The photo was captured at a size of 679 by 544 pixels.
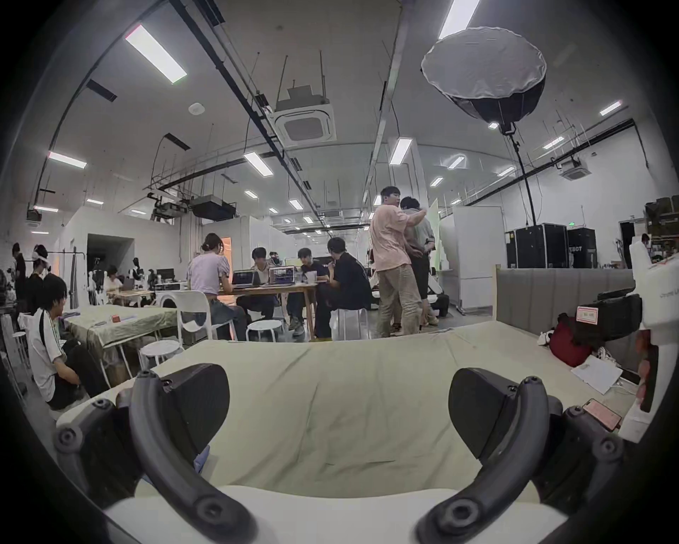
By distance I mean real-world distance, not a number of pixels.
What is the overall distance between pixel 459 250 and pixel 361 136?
4791mm

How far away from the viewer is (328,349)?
3.300 ft

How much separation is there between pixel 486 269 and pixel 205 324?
3880 millimetres

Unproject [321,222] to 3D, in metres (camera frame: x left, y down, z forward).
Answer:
(0.776, -2.092, 8.229)

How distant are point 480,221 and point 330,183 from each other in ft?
20.830

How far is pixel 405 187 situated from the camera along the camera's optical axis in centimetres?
578.9

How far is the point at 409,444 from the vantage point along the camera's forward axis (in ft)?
1.128

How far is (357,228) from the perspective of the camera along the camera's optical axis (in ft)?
26.432

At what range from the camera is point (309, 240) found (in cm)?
836.6

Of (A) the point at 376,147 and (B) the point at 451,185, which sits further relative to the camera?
(B) the point at 451,185

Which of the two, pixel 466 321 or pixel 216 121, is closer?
pixel 466 321

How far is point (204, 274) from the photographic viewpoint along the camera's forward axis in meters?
1.506

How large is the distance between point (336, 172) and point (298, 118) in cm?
489.6

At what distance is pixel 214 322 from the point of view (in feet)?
4.986

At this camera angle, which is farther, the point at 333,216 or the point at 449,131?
the point at 333,216

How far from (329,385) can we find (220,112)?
19.818 ft

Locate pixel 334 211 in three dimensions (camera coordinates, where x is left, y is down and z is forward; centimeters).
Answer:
(24.8, -260.4, 829.0)

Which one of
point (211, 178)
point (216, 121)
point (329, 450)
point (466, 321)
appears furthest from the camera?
point (211, 178)

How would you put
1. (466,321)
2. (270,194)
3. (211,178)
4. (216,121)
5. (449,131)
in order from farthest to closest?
(270,194) > (211,178) > (449,131) > (216,121) > (466,321)

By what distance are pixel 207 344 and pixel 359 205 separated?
8.670m

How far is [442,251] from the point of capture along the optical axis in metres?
3.622

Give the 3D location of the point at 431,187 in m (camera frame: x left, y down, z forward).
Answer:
(-3.479, -3.215, 6.716)

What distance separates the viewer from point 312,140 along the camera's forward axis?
312.5 cm
